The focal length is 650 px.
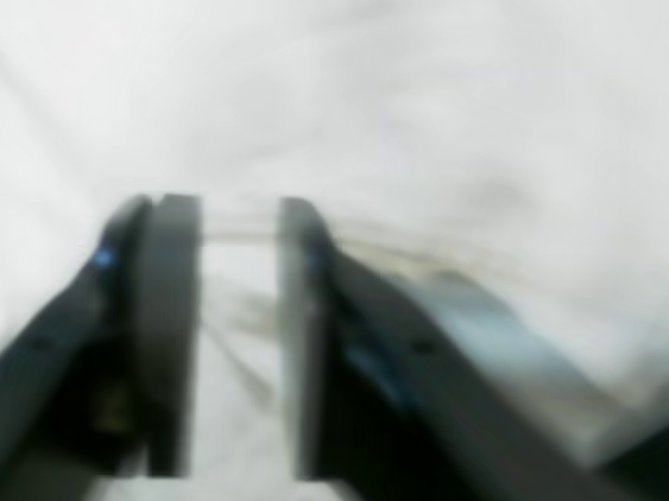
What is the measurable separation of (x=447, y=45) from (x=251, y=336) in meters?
0.100

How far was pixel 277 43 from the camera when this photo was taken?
0.636 feet

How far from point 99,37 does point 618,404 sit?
7.57 inches

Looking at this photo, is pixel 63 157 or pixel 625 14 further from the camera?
pixel 63 157

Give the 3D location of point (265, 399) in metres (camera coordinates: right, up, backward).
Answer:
(-0.022, -0.048, -0.205)

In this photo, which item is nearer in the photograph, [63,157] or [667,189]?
[667,189]

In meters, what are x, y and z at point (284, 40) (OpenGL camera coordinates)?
(-0.015, 0.060, -0.193)

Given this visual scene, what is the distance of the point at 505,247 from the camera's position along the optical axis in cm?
17.5

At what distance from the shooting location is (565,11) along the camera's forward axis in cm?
16.6

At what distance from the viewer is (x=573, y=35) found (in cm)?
16.6

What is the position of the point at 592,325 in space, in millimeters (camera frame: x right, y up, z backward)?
(61, -19, -169)

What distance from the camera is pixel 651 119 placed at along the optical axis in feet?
0.530

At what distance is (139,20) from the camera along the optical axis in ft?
0.696

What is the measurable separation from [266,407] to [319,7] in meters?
0.120

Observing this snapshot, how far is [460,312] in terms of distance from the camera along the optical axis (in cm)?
18.0

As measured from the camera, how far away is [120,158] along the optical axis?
22.0cm

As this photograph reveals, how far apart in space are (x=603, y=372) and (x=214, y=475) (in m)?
0.124

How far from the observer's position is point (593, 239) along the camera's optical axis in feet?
0.550

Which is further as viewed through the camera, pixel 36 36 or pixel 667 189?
pixel 36 36

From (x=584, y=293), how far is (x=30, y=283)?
19.3 centimetres
